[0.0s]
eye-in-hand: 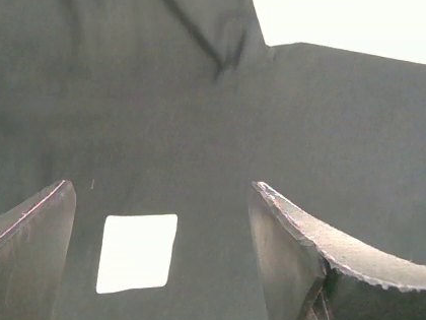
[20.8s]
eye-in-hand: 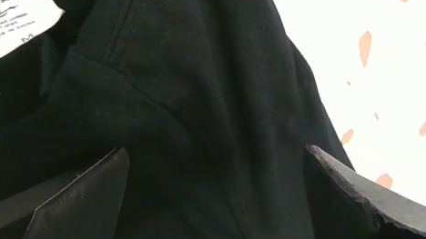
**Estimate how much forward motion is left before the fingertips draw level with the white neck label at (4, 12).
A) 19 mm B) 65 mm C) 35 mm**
A

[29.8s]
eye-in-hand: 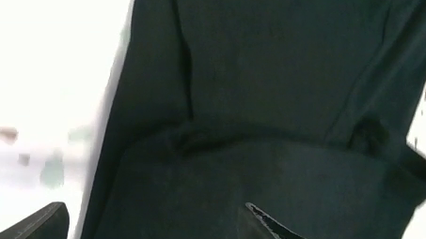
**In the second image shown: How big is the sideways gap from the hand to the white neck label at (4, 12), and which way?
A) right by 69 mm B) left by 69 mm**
B

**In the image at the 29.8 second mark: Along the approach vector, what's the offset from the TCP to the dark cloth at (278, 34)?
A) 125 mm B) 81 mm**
A

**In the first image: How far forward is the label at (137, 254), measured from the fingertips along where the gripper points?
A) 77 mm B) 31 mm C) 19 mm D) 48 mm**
B

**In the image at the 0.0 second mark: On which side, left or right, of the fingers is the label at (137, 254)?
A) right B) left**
B

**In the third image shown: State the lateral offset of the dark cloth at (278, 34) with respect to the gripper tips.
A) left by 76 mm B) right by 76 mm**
B

